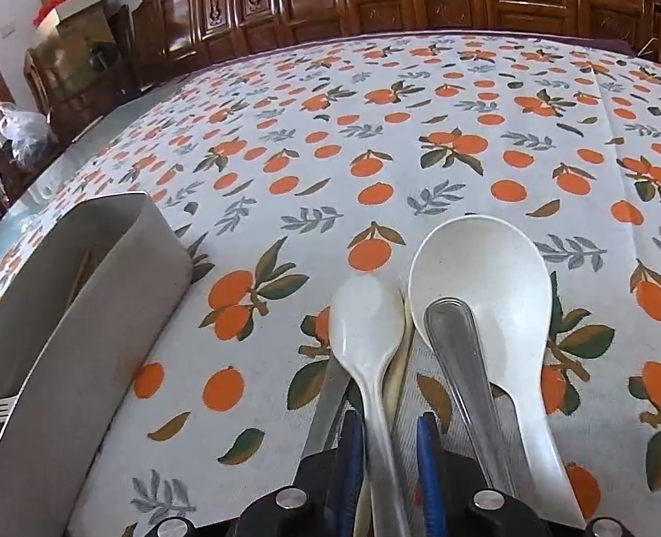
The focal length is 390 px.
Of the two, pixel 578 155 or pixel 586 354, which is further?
pixel 578 155

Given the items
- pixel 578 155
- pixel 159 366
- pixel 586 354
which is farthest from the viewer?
pixel 578 155

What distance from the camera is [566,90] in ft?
0.95

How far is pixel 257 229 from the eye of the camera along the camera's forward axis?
23.4 centimetres

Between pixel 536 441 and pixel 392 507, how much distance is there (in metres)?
0.05

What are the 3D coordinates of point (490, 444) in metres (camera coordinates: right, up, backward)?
(0.052, -0.057, -0.110)

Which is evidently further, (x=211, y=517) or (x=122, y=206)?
(x=122, y=206)

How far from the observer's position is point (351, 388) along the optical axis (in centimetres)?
14.3

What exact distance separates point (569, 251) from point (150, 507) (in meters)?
0.22

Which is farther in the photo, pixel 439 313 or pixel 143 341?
pixel 143 341

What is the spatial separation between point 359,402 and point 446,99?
10.94 inches

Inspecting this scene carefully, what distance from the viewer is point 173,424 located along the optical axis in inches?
6.06

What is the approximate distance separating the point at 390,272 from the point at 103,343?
5.63 inches

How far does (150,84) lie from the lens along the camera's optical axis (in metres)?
1.67

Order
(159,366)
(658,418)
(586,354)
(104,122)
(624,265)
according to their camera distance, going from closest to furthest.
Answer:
(658,418)
(586,354)
(624,265)
(159,366)
(104,122)

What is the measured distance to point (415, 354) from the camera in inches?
5.72

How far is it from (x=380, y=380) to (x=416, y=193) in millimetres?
123

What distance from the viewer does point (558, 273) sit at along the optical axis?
15.3cm

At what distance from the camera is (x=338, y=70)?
1.469 ft

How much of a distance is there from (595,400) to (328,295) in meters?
0.12

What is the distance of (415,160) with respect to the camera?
0.24 metres

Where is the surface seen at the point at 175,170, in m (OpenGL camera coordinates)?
(-0.154, 0.100, -0.354)

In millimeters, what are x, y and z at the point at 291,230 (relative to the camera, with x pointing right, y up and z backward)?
(-23, 22, -224)
